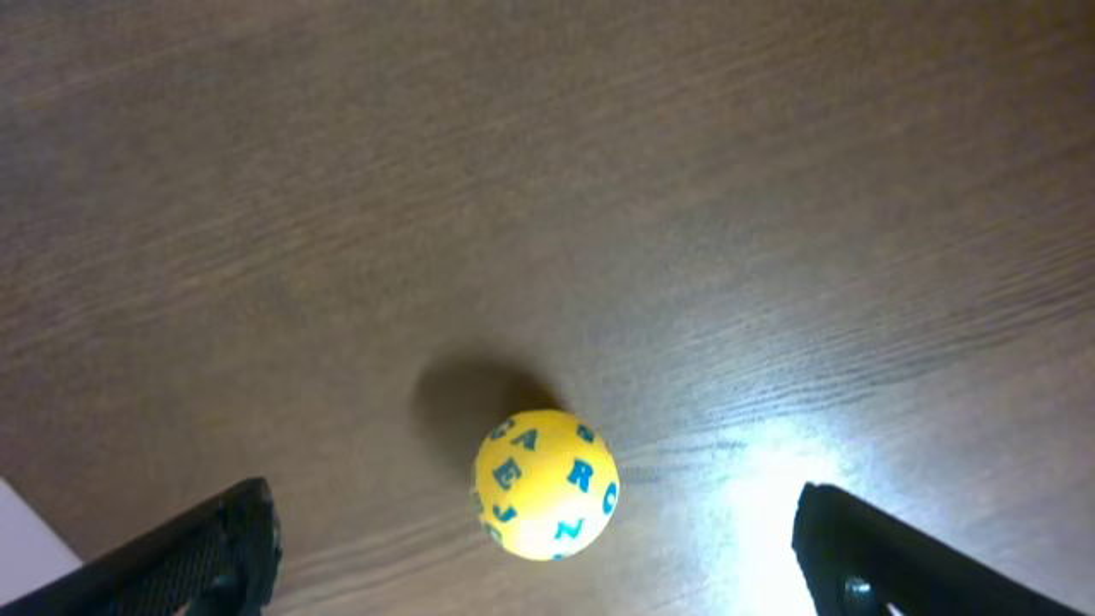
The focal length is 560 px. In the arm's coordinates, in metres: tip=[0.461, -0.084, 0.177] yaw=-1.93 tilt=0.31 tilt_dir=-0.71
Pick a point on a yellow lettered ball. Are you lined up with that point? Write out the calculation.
Yellow lettered ball: pixel (544, 488)
Where the gripper would land: (503, 326)
Offset right in the picture: about 0.014 m
Offset up in the picture: about -0.057 m
Picture right, in the arm's axes = (cos(yaw), sin(yaw)) = (cos(-1.93), sin(-1.93)) = (-0.352, -0.936)
Picture up, in the arm's axes = (-sin(yaw), cos(yaw)) = (0.936, -0.352)
Move = offset right * picture right + offset up * picture up = 0.014 * (-0.352, -0.936) + (-0.057) * (0.936, -0.352) = (-0.058, 0.007) m
Target = tip + move = (0.461, -0.084) + (-0.058, 0.007) = (0.403, -0.077) m
Distance to move = sqrt((-0.058)^2 + 0.007^2) = 0.058 m
Lined up (within 0.02 m)? 0.058 >= 0.02, so no
